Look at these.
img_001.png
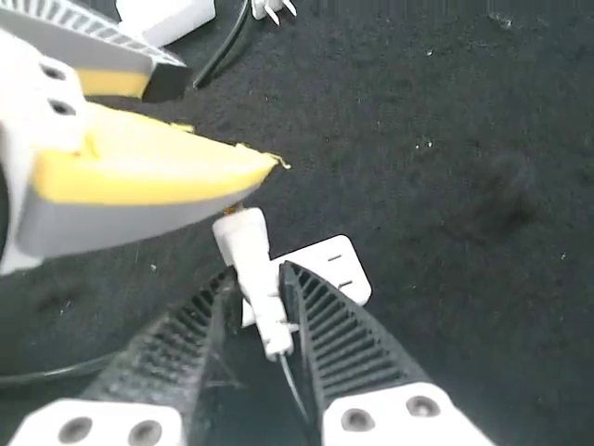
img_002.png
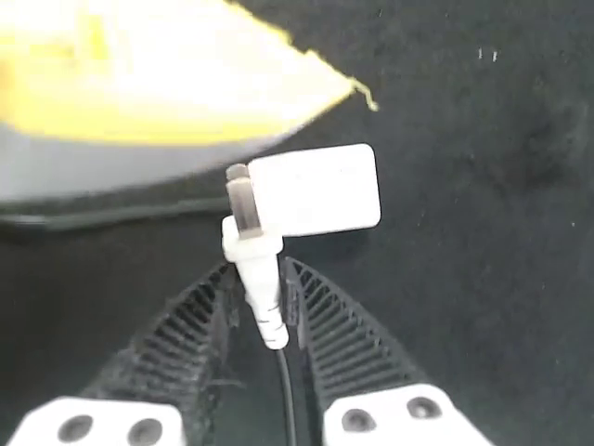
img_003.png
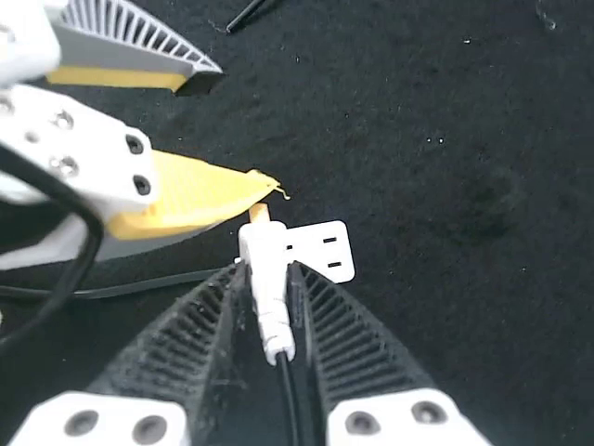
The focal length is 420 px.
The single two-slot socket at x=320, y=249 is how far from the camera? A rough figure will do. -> 20 cm
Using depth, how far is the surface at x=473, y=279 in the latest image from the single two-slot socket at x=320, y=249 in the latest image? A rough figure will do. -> 9 cm
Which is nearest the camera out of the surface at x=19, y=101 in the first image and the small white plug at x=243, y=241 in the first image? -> the surface at x=19, y=101 in the first image
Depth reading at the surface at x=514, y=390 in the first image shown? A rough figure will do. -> 18 cm
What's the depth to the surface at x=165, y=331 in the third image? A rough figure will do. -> 9 cm
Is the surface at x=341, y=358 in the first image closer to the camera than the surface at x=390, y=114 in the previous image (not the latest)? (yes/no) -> yes
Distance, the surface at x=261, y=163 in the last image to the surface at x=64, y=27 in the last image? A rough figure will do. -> 12 cm
